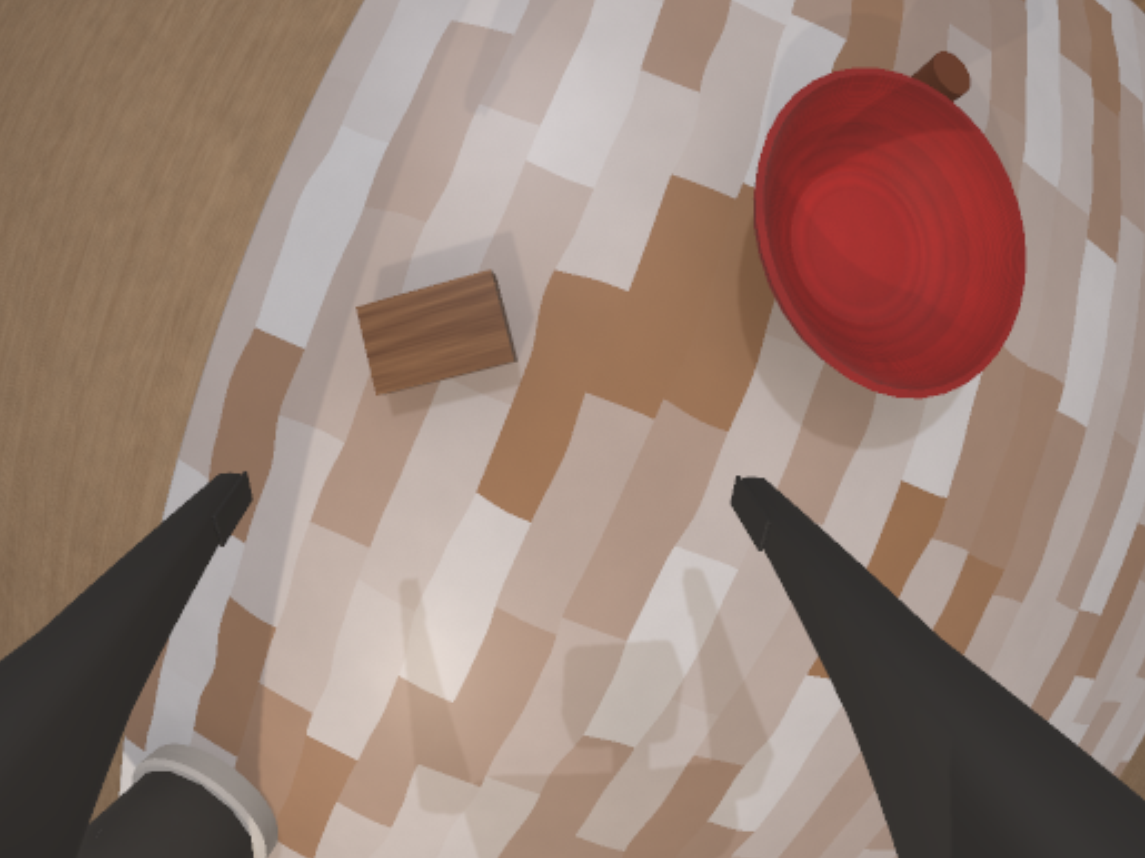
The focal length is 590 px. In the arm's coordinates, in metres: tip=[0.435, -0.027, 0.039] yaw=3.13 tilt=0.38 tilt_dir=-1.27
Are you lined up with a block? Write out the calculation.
Block: at (436, 332)
Spot straight below the gripper: (527, 434)
Offset right in the image ≈ -0.032 m
Offset up in the image ≈ 0.039 m
Image right, in the arm's axes = (cos(yaw), sin(yaw)) = (cos(3.13), sin(3.13)) = (-1.000, 0.012)
Image up, in the arm's axes = (-sin(yaw), cos(yaw)) = (-0.012, -1.000)
Move = offset right × image right + offset up × image up = -0.032 × (-1.000, 0.012) + 0.039 × (-0.012, -1.000) = (0.032, -0.039) m
Goal = tip + move = (0.435, -0.027) + (0.032, -0.039) = (0.467, -0.066) m
Length of the move = √(0.032² + (-0.039)²) = 0.050 m
Lined up (within 0.02 m)? 0.050 ≥ 0.02, so no
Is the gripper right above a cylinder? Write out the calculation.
Cylinder: at (946, 74)
Spot straight below the gripper: (527, 434)
Offset right in the image ≈ 0.179 m
Offset up in the image ≈ 0.147 m
Image right, in the arm's axes = (cos(yaw), sin(yaw)) = (cos(3.13), sin(3.13)) = (-1.000, 0.012)
Image up, in the arm's axes = (-sin(yaw), cos(yaw)) = (-0.012, -1.000)
Move = offset right × image right + offset up × image up = 0.179 × (-1.000, 0.012) + 0.147 × (-0.012, -1.000) = (-0.181, -0.145) m
Goal = tip + move = (0.435, -0.027) + (-0.181, -0.145) = (0.254, -0.172) m
Length of the move = √((-0.181)² + (-0.145)²) = 0.232 m
Lined up (within 0.02 m)? 0.232 ≥ 0.02, so no
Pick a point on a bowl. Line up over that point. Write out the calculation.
Bowl: at (890, 232)
Spot straight below the gripper: (527, 434)
Offset right in the image ≈ 0.155 m
Offset up in the image ≈ 0.083 m
Image right, in the arm's axes = (cos(yaw), sin(yaw)) = (cos(3.13), sin(3.13)) = (-1.000, 0.012)
Image up, in the arm's axes = (-sin(yaw), cos(yaw)) = (-0.012, -1.000)
Move = offset right × image right + offset up × image up = 0.155 × (-1.000, 0.012) + 0.083 × (-0.012, -1.000) = (-0.156, -0.081) m
Goal = tip + move = (0.435, -0.027) + (-0.156, -0.081) = (0.279, -0.108) m
Length of the move = √((-0.156)² + (-0.081)²) = 0.176 m
Already lined up (within 0.02 m)? 0.176 ≥ 0.02, so no
